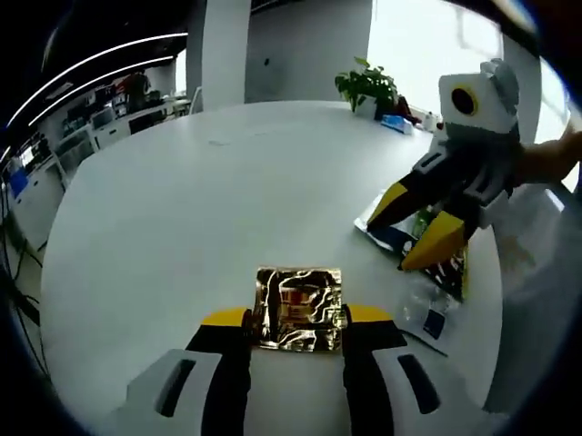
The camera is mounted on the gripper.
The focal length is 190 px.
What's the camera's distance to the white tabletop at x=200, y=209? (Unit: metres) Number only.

0.212

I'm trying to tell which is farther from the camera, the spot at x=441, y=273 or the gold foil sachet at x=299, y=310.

spot at x=441, y=273

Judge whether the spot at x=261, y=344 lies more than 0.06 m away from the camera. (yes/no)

Yes

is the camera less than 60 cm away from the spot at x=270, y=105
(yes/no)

No

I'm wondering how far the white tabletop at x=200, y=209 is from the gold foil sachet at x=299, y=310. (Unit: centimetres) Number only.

16.7

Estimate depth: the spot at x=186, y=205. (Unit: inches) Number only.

8.5

